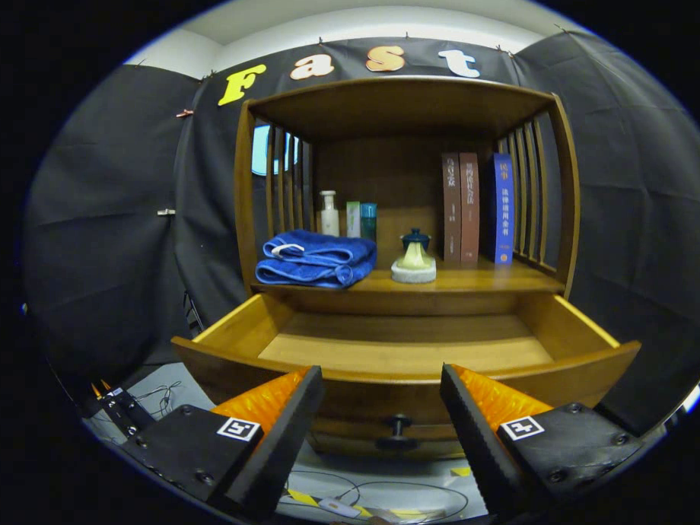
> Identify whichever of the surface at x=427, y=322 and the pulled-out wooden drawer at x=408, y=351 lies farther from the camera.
The surface at x=427, y=322.
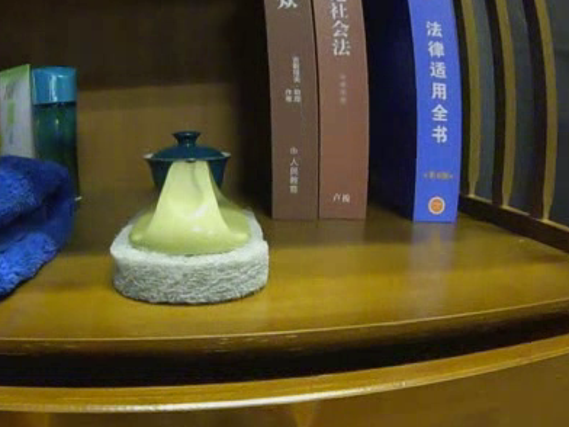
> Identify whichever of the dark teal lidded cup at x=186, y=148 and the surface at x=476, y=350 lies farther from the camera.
The dark teal lidded cup at x=186, y=148.
